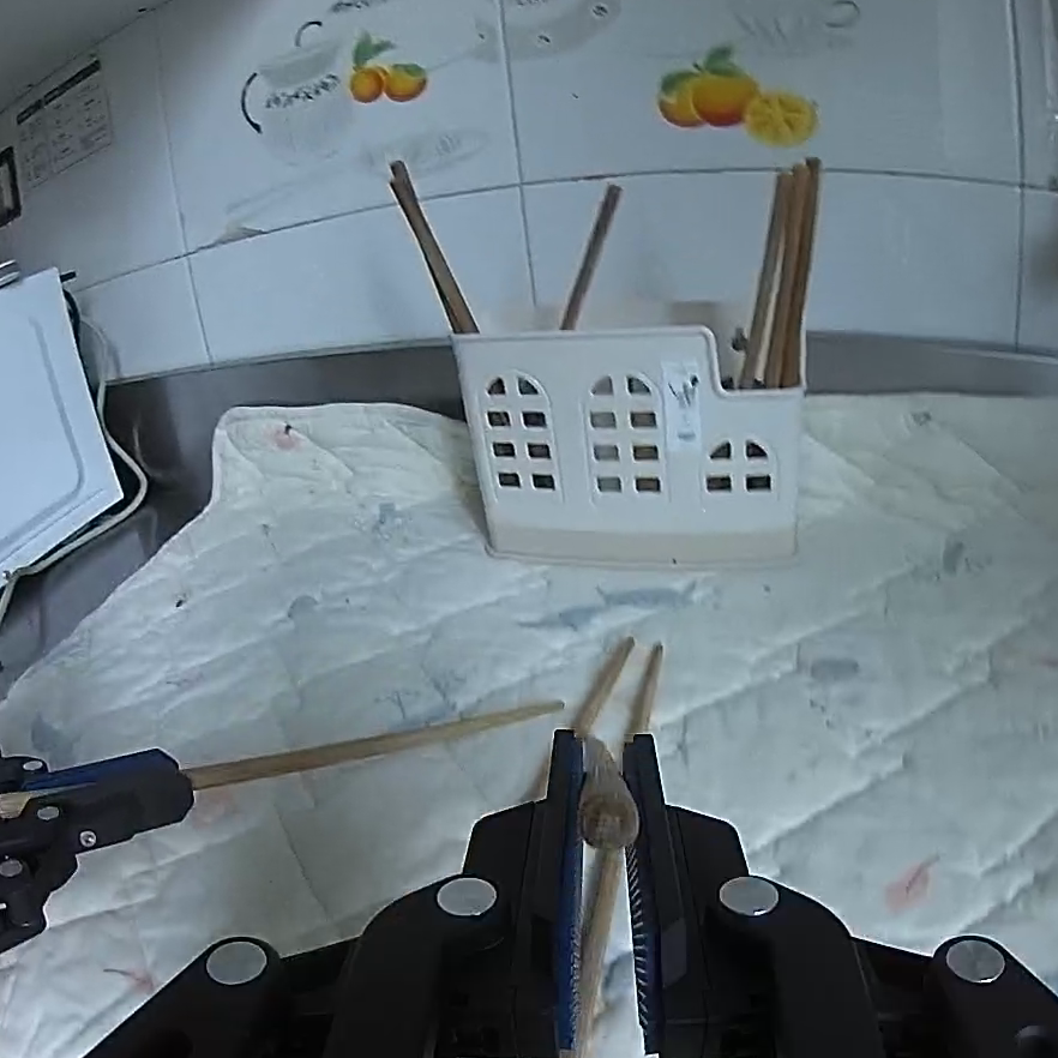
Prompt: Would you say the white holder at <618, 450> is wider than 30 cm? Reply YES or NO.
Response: NO

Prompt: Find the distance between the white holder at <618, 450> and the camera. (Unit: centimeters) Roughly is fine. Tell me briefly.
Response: From the viewpoint of this photo, the white holder at <618, 450> is 40 cm away.

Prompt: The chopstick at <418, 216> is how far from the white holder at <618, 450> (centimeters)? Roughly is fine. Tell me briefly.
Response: Between the white holder at <618, 450> and the chopstick at <418, 216>, the distance is 17 cm.

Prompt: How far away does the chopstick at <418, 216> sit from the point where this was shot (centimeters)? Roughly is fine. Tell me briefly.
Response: The camera sees the chopstick at <418, 216> at a depth of 33 cm.

